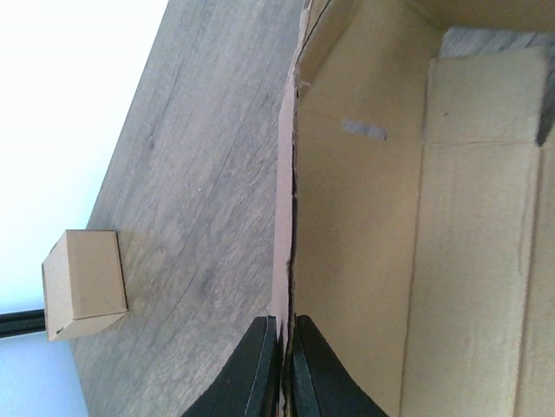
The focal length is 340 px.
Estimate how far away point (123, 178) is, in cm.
45.5
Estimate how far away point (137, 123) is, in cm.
44.0
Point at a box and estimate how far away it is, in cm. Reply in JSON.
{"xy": [85, 301], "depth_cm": 38.8}
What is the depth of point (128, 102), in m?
0.480
